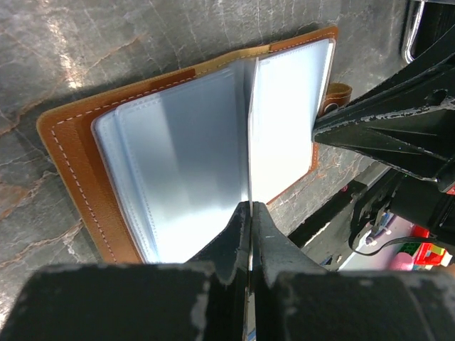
gap fingertips the brown card holder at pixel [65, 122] (inches)	3.4
